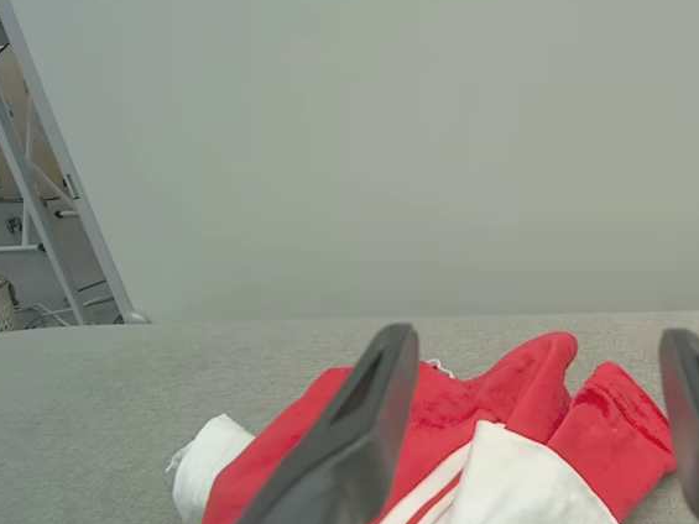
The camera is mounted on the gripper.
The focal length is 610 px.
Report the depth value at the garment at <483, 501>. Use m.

approximately 0.230 meters

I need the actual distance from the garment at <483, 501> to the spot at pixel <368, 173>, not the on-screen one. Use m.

approximately 0.540 meters

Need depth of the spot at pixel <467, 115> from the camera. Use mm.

approximately 647 millimeters

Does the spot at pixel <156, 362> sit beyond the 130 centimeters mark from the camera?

no

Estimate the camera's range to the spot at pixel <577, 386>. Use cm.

approximately 36.3 centimeters

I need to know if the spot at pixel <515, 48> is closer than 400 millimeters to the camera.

no

